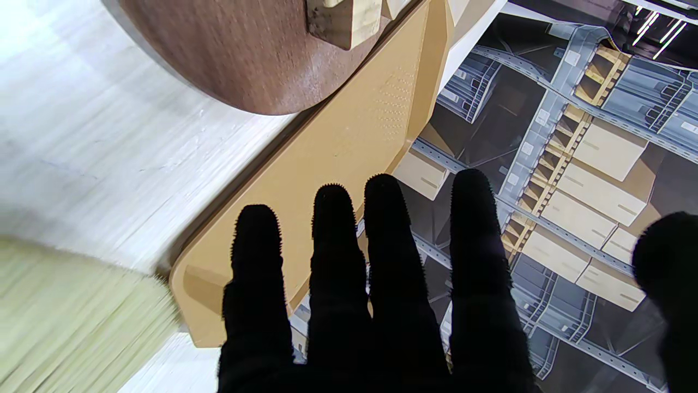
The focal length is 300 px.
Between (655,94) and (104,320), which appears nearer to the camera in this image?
(104,320)

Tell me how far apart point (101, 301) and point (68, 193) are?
0.194 feet

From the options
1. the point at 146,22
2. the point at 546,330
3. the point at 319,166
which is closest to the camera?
the point at 146,22

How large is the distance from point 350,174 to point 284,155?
14.2 centimetres

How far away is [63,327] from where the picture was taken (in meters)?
0.129

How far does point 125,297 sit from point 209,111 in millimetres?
104

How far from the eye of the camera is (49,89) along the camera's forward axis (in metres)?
0.093

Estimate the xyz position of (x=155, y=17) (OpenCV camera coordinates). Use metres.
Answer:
(-0.065, -0.057, 0.096)

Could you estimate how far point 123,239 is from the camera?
0.459 feet

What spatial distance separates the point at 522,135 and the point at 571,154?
96 millimetres

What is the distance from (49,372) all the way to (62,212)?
8.4 cm

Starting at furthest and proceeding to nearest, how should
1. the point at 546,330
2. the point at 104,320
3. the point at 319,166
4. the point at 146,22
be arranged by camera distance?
the point at 546,330, the point at 319,166, the point at 104,320, the point at 146,22

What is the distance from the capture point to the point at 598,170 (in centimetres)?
56.5

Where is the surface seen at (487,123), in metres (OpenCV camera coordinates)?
(0.273, -0.147, 0.617)

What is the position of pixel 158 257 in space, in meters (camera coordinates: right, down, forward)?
(-0.108, 0.035, 0.162)

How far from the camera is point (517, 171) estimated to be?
58.9 cm

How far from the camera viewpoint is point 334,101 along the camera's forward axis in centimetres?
21.7

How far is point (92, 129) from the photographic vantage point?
0.356ft

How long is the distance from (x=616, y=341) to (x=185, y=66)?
71.8 cm

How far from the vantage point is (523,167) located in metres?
0.589

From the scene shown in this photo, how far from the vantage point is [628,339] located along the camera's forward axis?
1.662ft

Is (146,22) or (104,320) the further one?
(104,320)

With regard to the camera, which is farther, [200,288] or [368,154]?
[368,154]
